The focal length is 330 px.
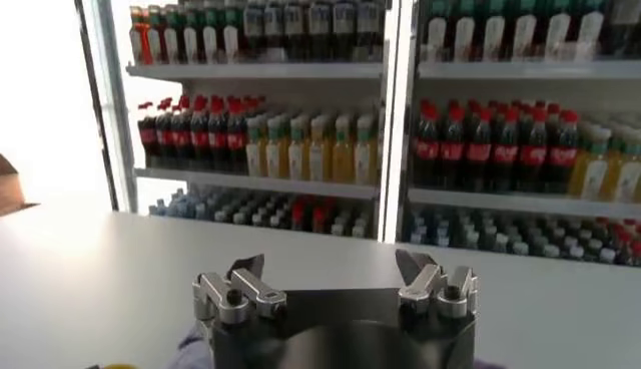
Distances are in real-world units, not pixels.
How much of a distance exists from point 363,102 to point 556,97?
412 millimetres

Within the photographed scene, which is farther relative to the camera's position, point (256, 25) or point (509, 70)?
point (256, 25)

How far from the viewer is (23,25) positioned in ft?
5.985

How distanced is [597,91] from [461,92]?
27.4 centimetres

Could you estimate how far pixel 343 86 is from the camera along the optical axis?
2.639 feet

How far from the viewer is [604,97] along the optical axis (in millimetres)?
686

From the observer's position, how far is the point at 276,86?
2.734 feet

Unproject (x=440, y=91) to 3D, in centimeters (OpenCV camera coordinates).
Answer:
(25.4, -21.1, 72.3)

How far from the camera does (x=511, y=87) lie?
701 mm

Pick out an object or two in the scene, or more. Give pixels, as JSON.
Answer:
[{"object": "lavender T-shirt", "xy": [188, 352]}]

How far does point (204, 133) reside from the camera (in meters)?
0.726

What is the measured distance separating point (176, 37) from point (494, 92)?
26.94 inches

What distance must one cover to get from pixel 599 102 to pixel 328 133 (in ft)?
1.874

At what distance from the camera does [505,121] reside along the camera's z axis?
587mm

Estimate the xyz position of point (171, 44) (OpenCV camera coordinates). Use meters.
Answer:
(-0.323, -0.305, 0.700)

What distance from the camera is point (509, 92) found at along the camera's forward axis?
2.314 ft
